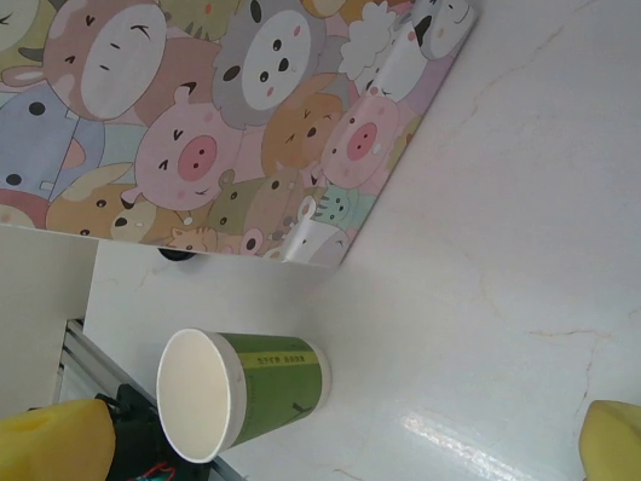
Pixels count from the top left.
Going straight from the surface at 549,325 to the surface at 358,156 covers 165 mm.
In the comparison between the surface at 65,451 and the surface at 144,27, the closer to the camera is the surface at 65,451.
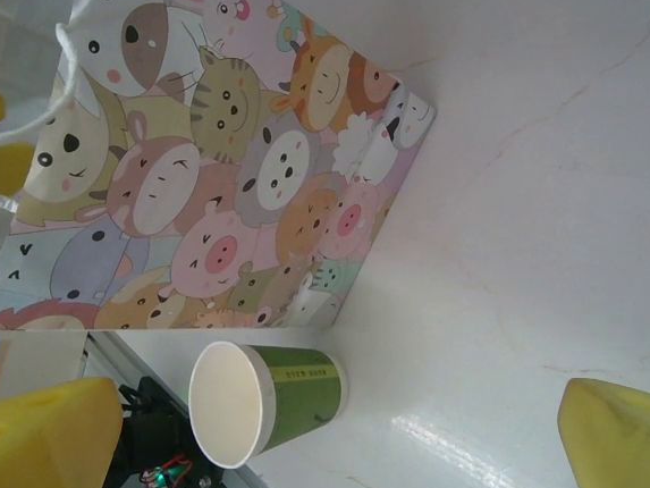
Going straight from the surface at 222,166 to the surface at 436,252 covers 183 mm.
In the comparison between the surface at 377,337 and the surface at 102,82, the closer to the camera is the surface at 102,82.
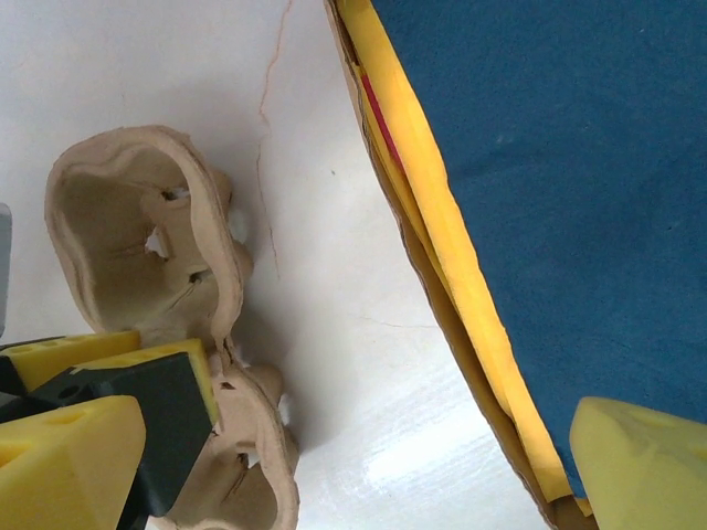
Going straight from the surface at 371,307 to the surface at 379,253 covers 28 mm.
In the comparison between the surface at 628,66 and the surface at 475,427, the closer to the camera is the surface at 628,66.
